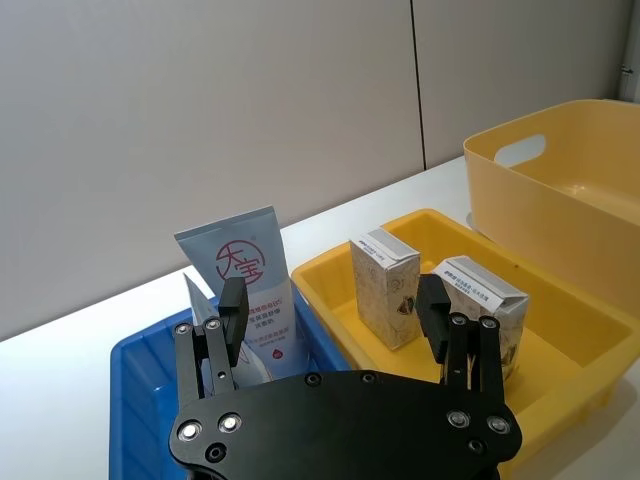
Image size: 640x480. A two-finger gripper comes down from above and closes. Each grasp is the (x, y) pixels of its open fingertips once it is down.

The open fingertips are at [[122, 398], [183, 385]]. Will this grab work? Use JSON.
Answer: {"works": false, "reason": "misses"}

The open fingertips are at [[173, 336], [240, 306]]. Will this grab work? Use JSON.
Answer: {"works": true}

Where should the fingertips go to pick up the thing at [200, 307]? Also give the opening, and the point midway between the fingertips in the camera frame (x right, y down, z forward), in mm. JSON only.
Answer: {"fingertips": [[185, 326], [227, 312]], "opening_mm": 30, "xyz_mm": [-78, 55, 274]}

